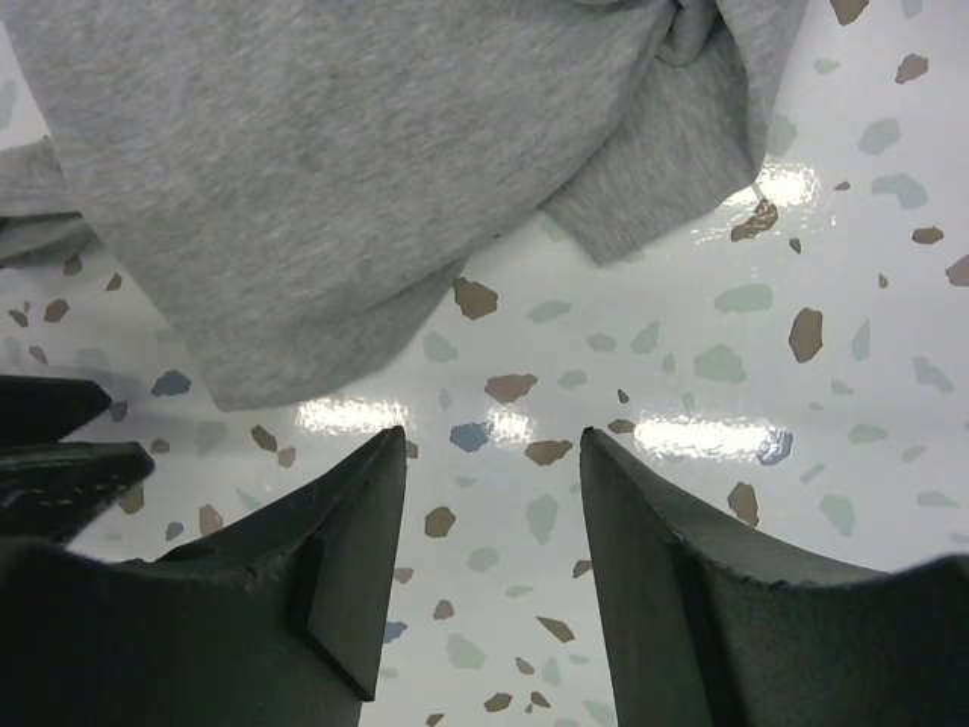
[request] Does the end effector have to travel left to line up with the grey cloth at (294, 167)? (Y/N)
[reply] Y
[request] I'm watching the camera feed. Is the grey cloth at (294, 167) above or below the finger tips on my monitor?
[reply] The grey cloth at (294, 167) appears above the finger tips in the picture.
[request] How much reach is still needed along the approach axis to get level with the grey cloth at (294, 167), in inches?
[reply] Looks like 4.1 in.
